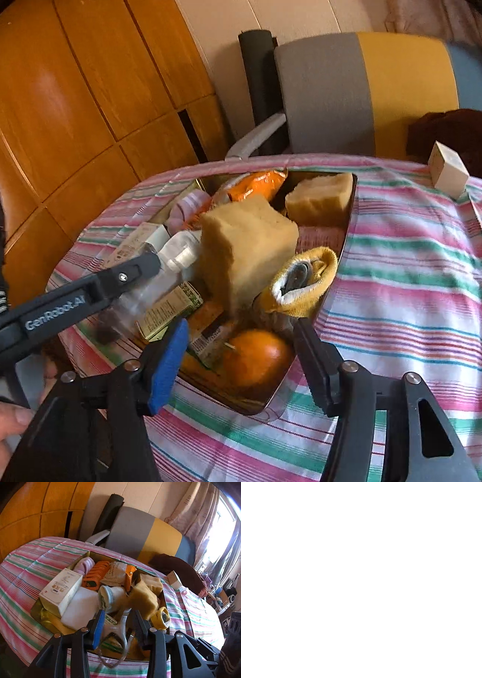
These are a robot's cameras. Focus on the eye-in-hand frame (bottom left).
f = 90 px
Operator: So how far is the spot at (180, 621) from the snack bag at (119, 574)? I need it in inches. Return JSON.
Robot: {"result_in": 11.0}
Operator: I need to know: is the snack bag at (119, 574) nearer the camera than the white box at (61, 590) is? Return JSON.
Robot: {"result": false}
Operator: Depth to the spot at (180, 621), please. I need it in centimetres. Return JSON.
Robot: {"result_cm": 26.6}
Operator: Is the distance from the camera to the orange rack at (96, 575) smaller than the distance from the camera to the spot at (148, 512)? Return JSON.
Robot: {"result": true}
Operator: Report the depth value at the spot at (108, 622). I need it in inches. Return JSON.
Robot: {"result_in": 6.6}
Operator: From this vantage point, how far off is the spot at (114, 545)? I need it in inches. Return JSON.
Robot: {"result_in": 35.6}
